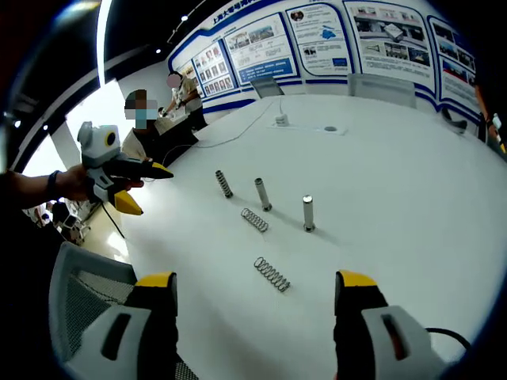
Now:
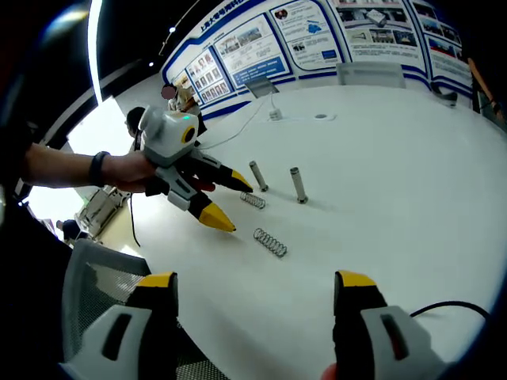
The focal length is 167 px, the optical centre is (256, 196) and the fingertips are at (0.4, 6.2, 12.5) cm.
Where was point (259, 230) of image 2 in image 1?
[261, 260]
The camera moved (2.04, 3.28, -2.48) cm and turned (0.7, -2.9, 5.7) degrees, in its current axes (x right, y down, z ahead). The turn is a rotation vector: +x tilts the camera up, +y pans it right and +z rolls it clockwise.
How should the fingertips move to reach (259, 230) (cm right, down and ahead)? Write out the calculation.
In image 1: (261, 260)
Lens distortion: too large to triangulate
Estimated depth ≈ 22.1 cm
Right of the camera = (x - centre x) * depth / focal length = (259 - 256) * 22.1 / 167 = 0.4 cm
Down from the camera = (y - centre y) * depth / focal length = (230 - 196) * 22.1 / 167 = 4.5 cm
From the fingertips = (right, down, depth) - fingertips = (0.4, 4.5, 22.1) - (0.4, 6.2, 12.5) = (0.0, -1.7, 9.6) cm
Between the fingers? no
